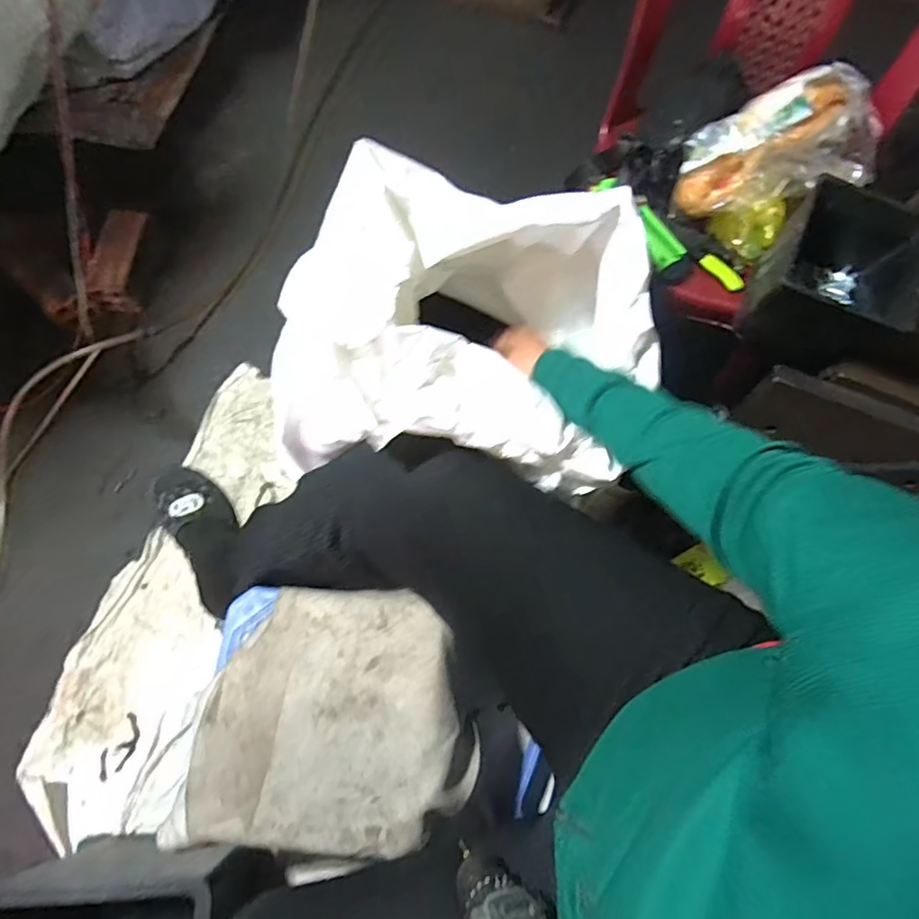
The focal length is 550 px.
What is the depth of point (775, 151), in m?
0.56
